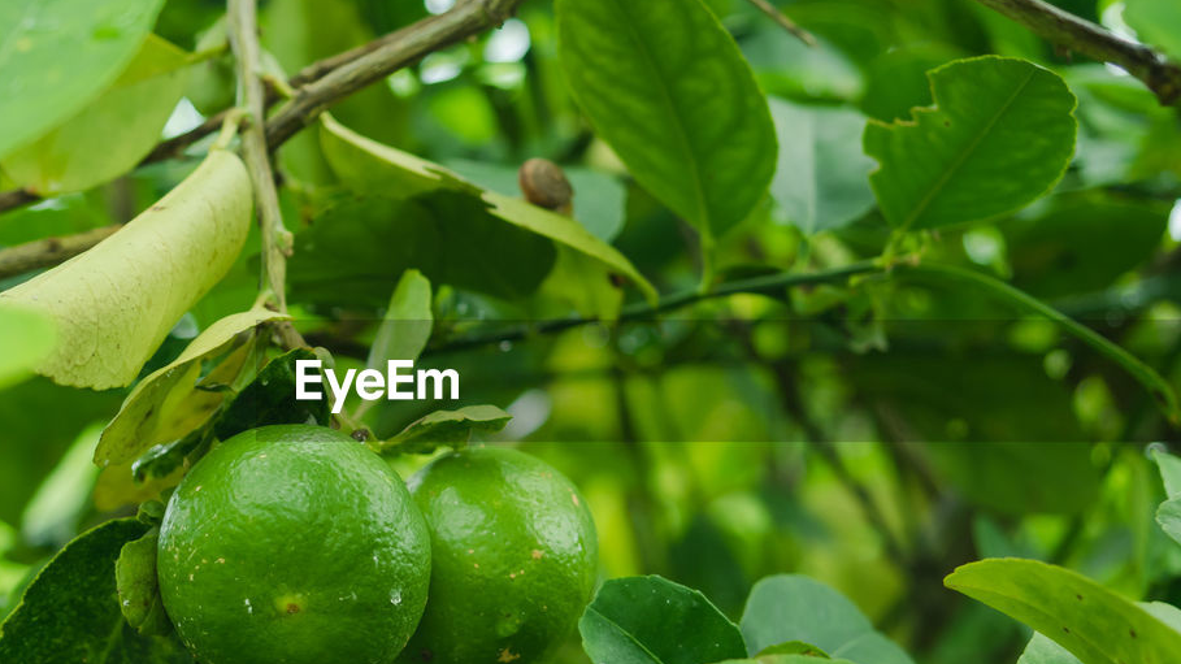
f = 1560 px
Measured point to point, the citrus fruit cluster at x=368, y=574 and the green lime at x=292, y=564 are 1.3cm apart.
The green lime at x=292, y=564 appears at a camera distance of 26.7cm.
